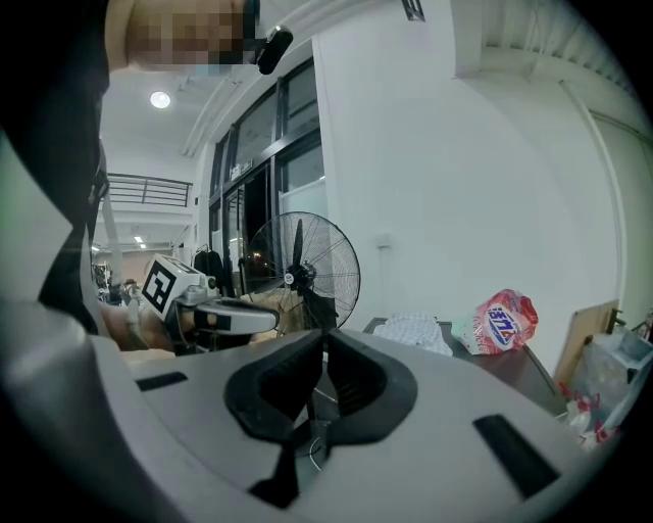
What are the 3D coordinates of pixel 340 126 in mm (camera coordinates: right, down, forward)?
(112, -1063, 1028)

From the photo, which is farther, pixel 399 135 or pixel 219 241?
pixel 219 241

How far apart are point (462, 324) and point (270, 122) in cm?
324.0

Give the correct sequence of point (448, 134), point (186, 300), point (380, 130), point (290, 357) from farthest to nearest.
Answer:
1. point (380, 130)
2. point (448, 134)
3. point (186, 300)
4. point (290, 357)

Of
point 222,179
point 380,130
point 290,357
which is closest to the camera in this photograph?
point 290,357

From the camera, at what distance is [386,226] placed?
2.990 ft

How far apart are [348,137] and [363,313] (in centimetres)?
130.7

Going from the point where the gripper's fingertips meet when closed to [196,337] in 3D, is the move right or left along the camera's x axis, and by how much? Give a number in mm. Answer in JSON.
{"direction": "left", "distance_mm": 171}

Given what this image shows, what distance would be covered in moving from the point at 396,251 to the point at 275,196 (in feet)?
5.260

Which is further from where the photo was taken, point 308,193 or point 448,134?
point 308,193

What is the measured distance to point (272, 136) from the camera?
1.833 meters

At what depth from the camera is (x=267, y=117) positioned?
2039mm

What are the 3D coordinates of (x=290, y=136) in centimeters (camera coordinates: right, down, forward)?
(-45.4, -150.9, 161.2)

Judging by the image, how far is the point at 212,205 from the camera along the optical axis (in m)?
3.069

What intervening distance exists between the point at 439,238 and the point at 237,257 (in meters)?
2.798

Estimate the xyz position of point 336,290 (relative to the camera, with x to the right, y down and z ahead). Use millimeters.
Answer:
(56, 195, 873)

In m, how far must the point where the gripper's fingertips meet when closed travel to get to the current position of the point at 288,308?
1.334

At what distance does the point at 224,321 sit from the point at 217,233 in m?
3.633

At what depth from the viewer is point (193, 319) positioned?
15.2 cm

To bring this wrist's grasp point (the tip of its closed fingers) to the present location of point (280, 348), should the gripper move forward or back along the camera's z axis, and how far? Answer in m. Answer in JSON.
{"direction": "back", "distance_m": 0.032}

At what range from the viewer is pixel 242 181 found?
89.89 inches

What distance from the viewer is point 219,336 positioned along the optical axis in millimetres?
172

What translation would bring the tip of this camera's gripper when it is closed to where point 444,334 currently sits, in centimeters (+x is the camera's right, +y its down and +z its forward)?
(44.1, 23.3, 34.4)

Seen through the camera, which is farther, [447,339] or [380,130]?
[380,130]

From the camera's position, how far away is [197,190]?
3077 mm

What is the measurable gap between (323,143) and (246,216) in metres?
1.692

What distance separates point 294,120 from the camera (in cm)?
181.0
